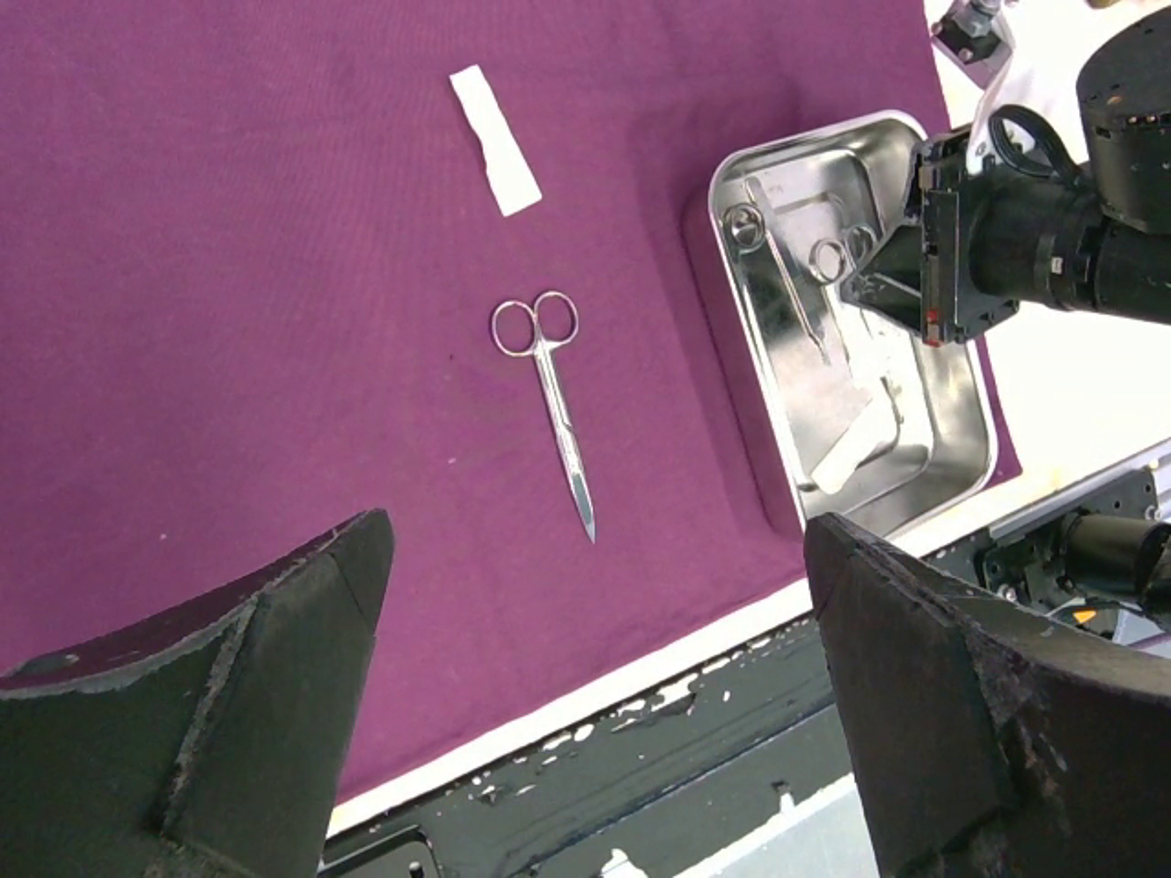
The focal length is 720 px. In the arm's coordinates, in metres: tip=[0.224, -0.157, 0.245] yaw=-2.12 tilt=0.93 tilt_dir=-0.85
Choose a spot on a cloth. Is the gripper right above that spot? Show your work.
Cloth: pixel (262, 255)
Where the gripper would land: (437, 476)
Error right in the picture: about -0.082 m
Error up in the picture: about 0.105 m
Picture right, in the arm's axes = (cos(yaw), sin(yaw)) = (cos(-2.12), sin(-2.12)) = (-0.522, -0.853)
Picture up, in the arm's axes = (-sin(yaw), cos(yaw)) = (0.853, -0.522)
Move = error right * picture right + error up * picture up = -0.082 * (-0.522, -0.853) + 0.105 * (0.853, -0.522) = (0.132, 0.015) m
New position = tip + move = (0.224, -0.157) + (0.132, 0.015) = (0.356, -0.142) m
Distance to move = sqrt(0.132^2 + 0.015^2) = 0.133 m
Lined up (within 0.02 m)? 0.133 >= 0.02, so no
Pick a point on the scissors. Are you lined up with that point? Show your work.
Scissors: pixel (542, 346)
Where the gripper would land: (437, 476)
Error right in the picture: about 0.055 m
Error up in the picture: about 0.069 m
Picture right, in the arm's axes = (cos(yaw), sin(yaw)) = (cos(-2.12), sin(-2.12)) = (-0.522, -0.853)
Picture up, in the arm's axes = (-sin(yaw), cos(yaw)) = (0.853, -0.522)
Move = error right * picture right + error up * picture up = 0.055 * (-0.522, -0.853) + 0.069 * (0.853, -0.522) = (0.030, -0.083) m
New position = tip + move = (0.224, -0.157) + (0.030, -0.083) = (0.254, -0.240) m
Distance to move = sqrt(0.030^2 + (-0.083)^2) = 0.088 m
Lined up (within 0.02 m)? 0.088 >= 0.02, so no
